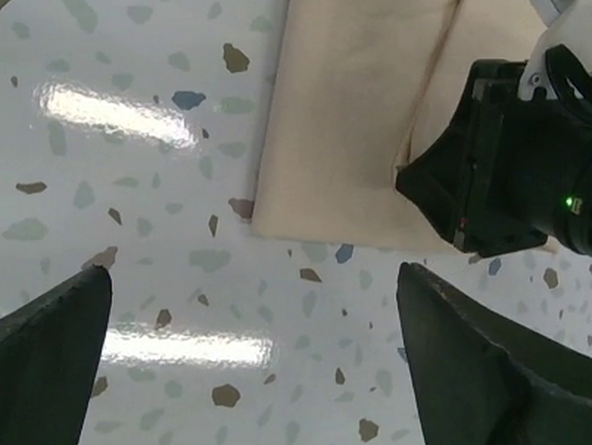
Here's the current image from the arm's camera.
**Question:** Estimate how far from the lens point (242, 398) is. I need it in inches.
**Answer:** About 14.2in

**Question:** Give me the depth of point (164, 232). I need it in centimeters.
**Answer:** About 32.4cm

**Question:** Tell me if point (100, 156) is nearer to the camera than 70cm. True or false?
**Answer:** True

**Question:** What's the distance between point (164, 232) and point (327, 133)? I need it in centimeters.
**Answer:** About 11.4cm

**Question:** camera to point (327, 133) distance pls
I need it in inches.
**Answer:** About 13.7in

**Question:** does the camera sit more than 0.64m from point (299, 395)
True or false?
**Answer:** False

